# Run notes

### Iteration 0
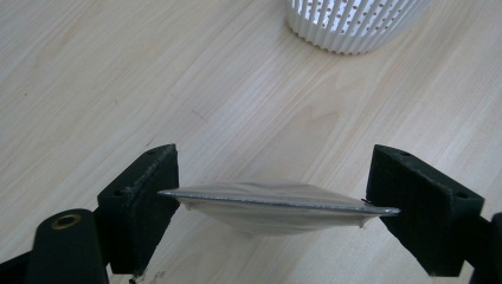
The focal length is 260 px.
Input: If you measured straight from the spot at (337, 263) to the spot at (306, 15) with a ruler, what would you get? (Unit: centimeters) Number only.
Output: 19.6
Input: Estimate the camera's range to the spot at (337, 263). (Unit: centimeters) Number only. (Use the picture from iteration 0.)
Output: 19.3
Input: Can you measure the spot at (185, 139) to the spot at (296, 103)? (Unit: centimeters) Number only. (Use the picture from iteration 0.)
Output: 10.2

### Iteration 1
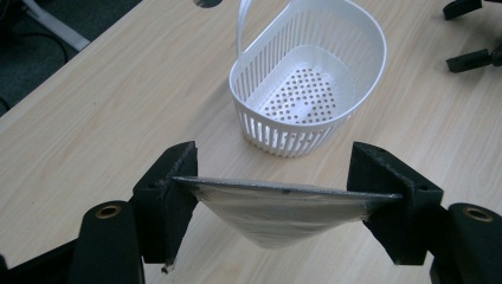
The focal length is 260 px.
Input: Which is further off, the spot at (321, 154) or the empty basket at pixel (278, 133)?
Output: spot at (321, 154)
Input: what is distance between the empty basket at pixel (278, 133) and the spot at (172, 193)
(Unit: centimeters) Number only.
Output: 16.4
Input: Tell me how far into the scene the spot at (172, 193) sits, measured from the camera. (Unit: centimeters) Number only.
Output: 7.5
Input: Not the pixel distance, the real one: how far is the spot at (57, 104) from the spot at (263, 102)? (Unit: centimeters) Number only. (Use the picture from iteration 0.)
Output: 19.0

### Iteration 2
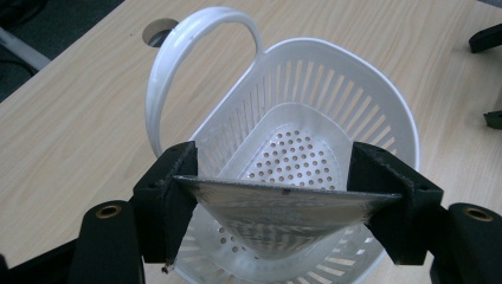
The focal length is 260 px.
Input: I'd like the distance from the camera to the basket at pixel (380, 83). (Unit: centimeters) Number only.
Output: 15.9

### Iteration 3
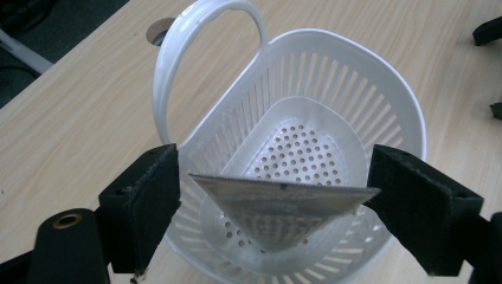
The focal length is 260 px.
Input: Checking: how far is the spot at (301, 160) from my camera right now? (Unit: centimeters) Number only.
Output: 23.9

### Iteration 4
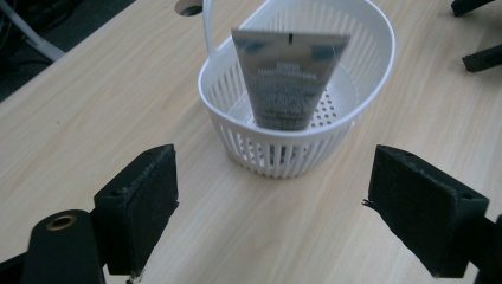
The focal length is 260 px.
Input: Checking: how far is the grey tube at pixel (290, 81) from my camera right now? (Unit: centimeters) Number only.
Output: 16.0
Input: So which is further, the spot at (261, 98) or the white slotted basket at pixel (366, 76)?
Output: white slotted basket at pixel (366, 76)
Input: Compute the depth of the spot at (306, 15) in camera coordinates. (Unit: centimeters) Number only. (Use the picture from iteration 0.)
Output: 20.7
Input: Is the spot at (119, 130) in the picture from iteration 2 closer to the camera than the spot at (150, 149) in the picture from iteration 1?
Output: Yes.
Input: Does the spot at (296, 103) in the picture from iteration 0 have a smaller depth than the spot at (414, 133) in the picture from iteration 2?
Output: No.
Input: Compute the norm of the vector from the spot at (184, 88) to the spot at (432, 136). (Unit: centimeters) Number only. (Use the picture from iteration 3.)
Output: 25.7
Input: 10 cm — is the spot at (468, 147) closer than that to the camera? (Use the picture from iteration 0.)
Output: No.
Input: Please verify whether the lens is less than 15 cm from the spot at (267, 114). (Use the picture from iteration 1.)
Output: No.
